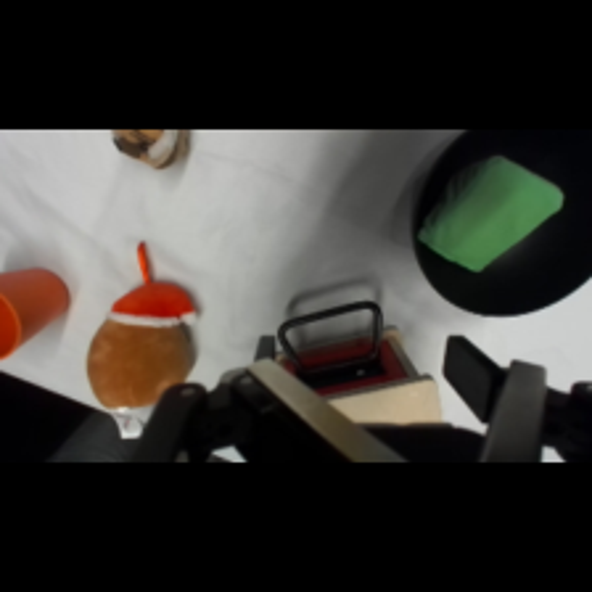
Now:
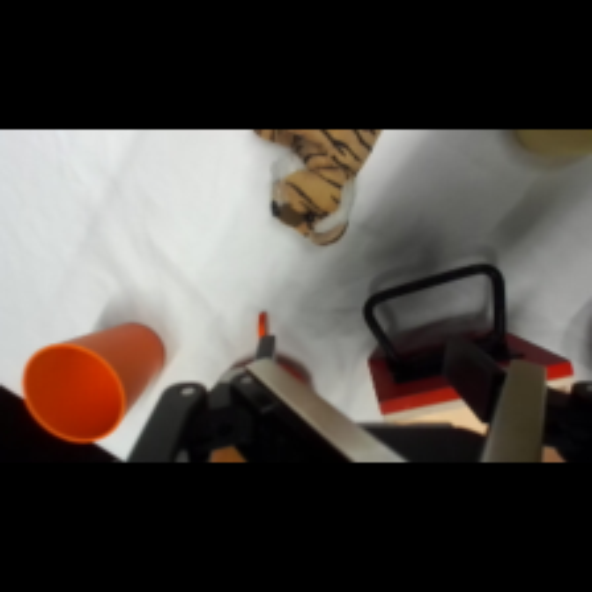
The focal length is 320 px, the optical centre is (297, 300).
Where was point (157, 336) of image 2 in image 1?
[60, 279]
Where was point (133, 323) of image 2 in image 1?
[34, 268]
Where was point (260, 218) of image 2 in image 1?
[122, 159]
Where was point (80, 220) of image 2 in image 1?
out of view
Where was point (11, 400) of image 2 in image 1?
out of view
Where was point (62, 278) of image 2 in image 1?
out of view
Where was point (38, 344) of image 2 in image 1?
out of view
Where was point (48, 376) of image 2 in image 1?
out of view
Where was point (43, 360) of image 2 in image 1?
out of view
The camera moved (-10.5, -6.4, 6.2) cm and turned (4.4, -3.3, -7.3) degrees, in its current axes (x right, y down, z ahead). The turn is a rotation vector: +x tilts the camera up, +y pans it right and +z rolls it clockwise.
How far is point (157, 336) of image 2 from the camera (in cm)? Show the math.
Same point in image 1: (60, 279)
Lens distortion: small
Without the rotation = (60, 279) rotated by (-4.4, 3.3, 7.3) degrees = (91, 276)
Disparity in x = 91 - 157 = -66 px
Pixels from centre = 91 - 297 = -206 px
Depth = (focal length * move right - pixels from centre * move ahead) / disparity = (320 * (-10.5) - (-206) * 6.2) / (-66) = (-3360 - (-1277.2)) / (-66) = -2082.8 / (-66) = 31.6 cm
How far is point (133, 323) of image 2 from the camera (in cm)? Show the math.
Same point in image 1: (34, 268)
Lens distortion: small
Without the rotation = (34, 268) rotated by (-4.4, 3.3, 7.3) degrees = (70, 263)
Disparity in x = 70 - 133 = -63 px
Pixels from centre = 70 - 297 = -227 px
Depth = (focal length * move right - pixels from centre * move ahead) / disparity = (320 * (-10.5) - (-227) * 6.2) / (-63) = (-3360 - (-1407.4)) / (-63) = -1952.6 / (-63) = 31.0 cm
